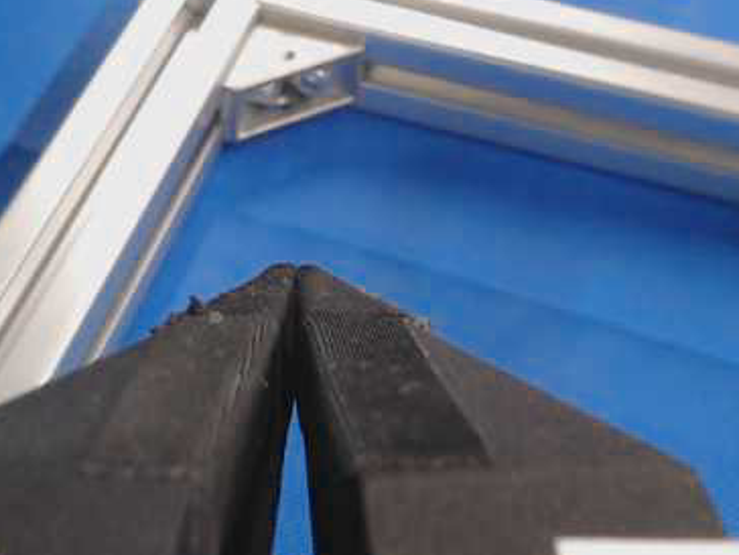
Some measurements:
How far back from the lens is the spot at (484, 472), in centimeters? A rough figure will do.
8cm
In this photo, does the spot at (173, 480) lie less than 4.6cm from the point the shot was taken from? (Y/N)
N
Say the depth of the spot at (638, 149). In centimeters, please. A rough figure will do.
34cm
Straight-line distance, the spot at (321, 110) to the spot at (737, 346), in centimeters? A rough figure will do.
12cm
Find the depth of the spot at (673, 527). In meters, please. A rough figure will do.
0.08m
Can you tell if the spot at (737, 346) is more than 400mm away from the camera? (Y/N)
N
